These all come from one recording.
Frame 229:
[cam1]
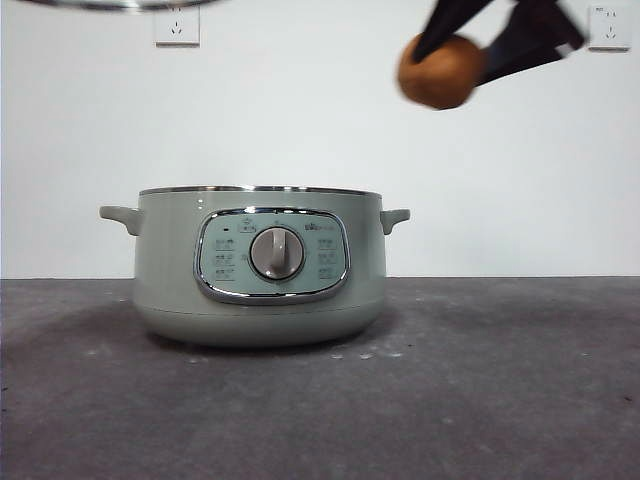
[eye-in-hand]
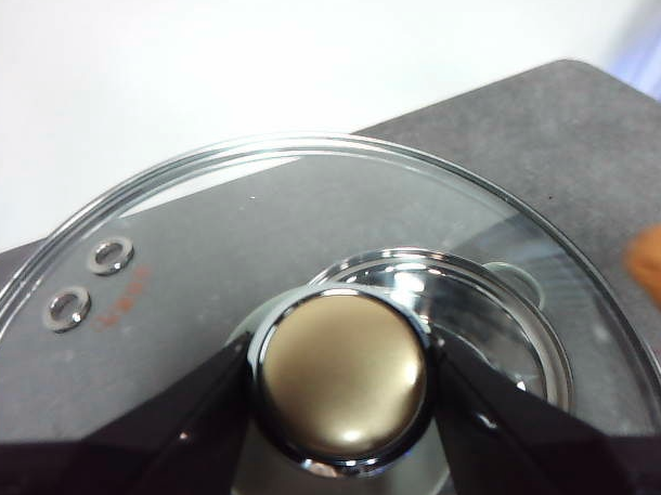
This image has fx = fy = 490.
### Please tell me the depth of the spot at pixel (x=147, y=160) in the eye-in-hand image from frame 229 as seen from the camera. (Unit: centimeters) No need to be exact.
69 centimetres.

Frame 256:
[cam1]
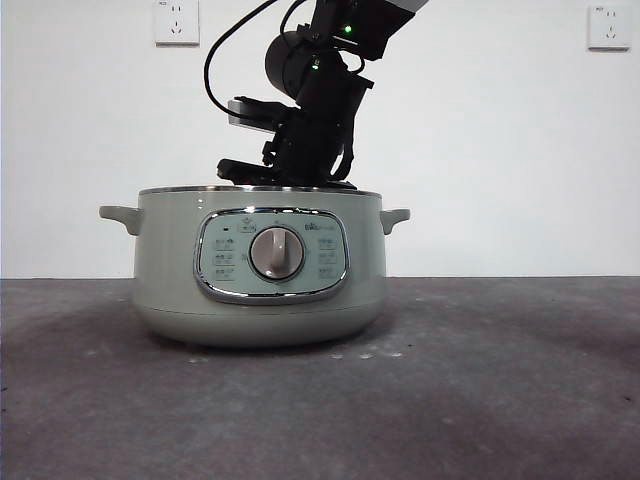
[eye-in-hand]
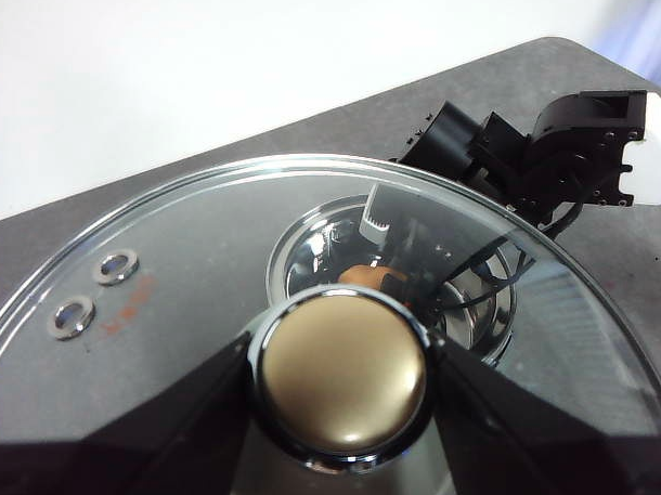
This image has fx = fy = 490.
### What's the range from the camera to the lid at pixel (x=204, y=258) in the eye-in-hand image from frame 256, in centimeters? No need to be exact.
20 centimetres.

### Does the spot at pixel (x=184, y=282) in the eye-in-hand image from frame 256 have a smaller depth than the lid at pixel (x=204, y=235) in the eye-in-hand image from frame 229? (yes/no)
Yes.

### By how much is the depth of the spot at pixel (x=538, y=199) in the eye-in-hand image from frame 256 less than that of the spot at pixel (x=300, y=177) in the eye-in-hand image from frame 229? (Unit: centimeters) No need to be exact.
39 centimetres.

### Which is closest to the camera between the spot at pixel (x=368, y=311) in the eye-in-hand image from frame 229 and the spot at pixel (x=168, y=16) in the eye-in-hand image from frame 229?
The spot at pixel (x=368, y=311) in the eye-in-hand image from frame 229.

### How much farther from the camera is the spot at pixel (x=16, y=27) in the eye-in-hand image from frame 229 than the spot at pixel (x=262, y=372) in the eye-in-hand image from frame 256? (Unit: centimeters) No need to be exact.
39 centimetres.

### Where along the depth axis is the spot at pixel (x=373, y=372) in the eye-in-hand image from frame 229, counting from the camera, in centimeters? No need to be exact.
12 centimetres.

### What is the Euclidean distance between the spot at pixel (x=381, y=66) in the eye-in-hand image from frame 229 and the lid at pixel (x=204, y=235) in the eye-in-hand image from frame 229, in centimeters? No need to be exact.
39 centimetres.

